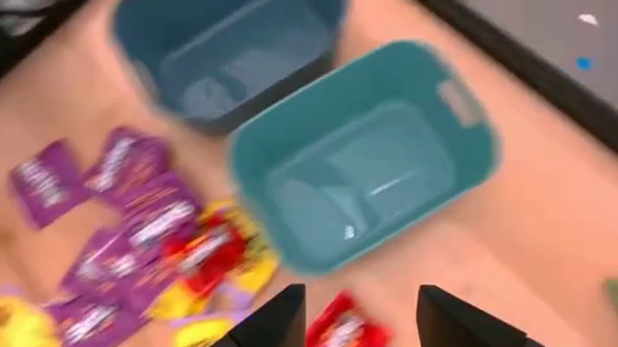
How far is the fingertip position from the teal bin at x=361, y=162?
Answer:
12.2 in
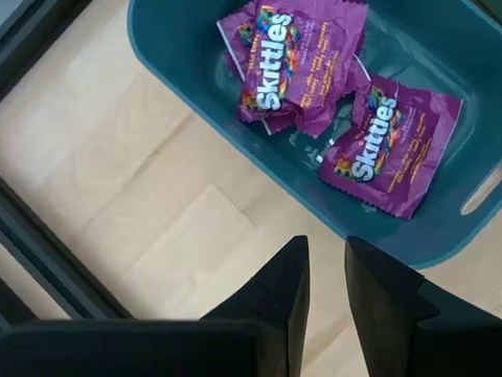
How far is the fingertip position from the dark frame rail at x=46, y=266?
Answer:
8.8 in
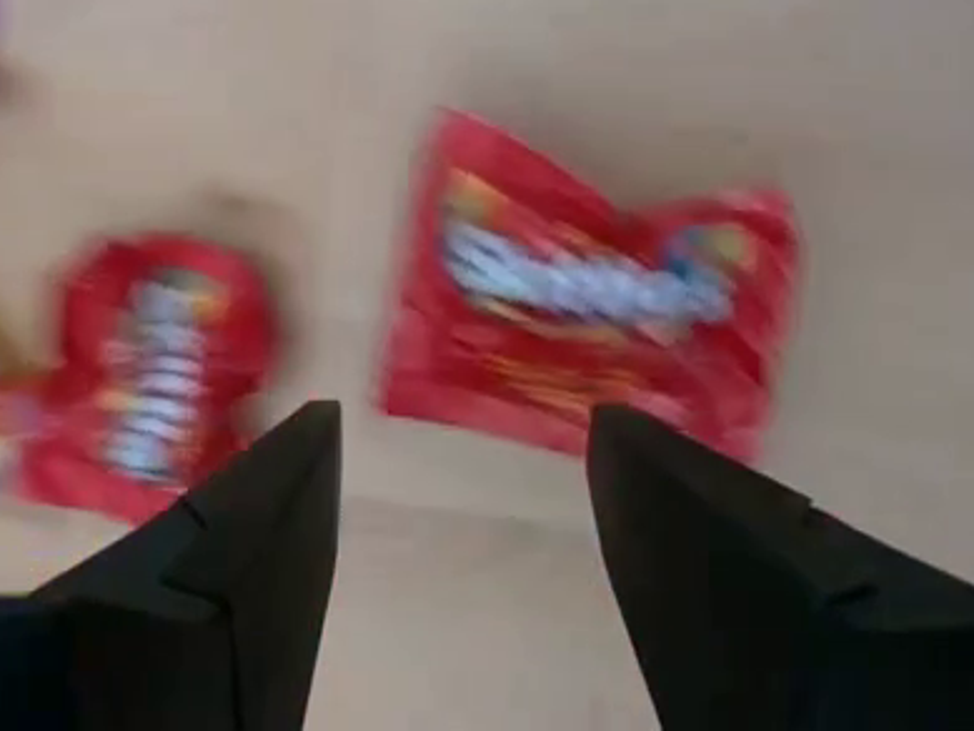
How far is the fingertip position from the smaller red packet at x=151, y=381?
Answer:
4.3 in
